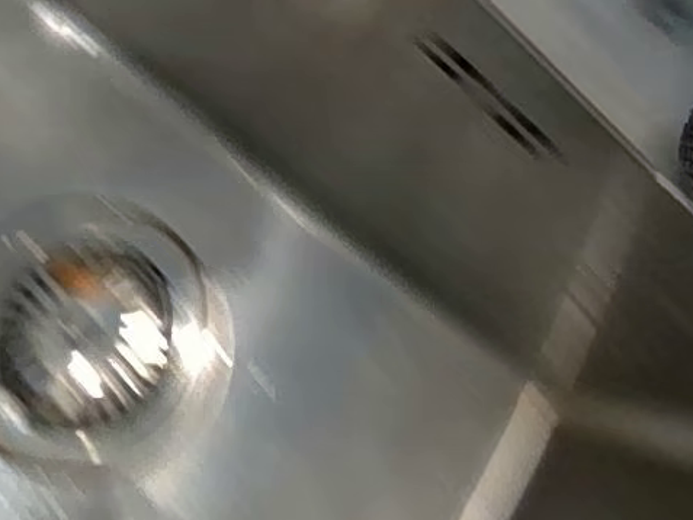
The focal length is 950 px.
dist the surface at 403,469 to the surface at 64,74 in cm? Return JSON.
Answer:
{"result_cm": 26.1}
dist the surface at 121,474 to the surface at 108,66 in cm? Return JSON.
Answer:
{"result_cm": 18.0}
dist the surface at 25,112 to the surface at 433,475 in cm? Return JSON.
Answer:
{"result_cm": 27.8}
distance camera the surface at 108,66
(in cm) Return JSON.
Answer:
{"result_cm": 39.2}
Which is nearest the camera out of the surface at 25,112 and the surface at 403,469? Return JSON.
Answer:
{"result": "surface at 25,112"}
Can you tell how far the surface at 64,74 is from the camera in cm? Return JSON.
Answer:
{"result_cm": 38.4}
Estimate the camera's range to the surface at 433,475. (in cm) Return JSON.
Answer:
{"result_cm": 50.6}
